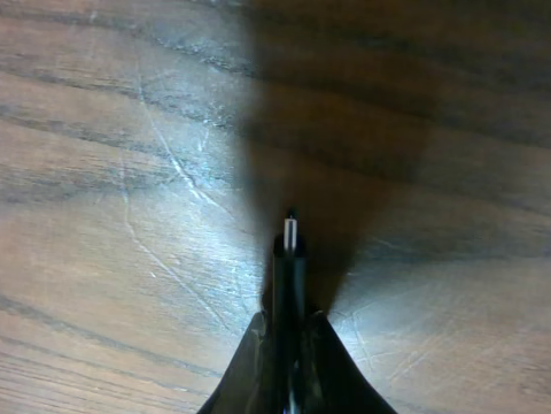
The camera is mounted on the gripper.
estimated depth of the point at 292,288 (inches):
3.4
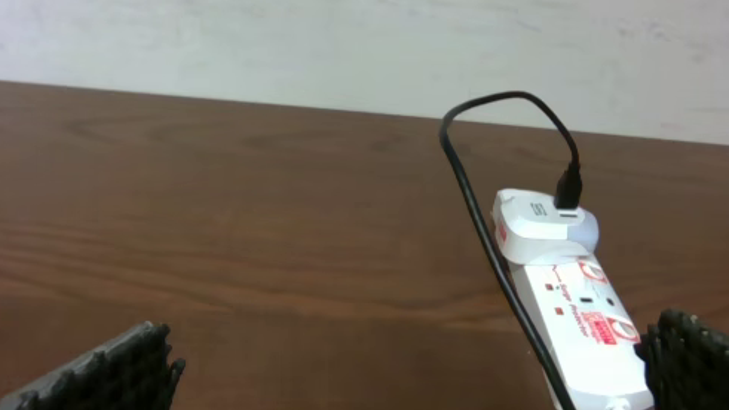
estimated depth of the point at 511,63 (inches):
22.5
